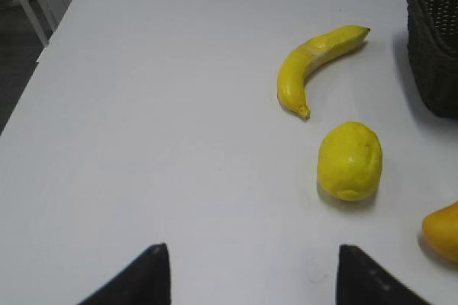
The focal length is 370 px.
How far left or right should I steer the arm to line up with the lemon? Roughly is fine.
The horizontal offset in the image from the tool tip to the lemon is 10 cm right.
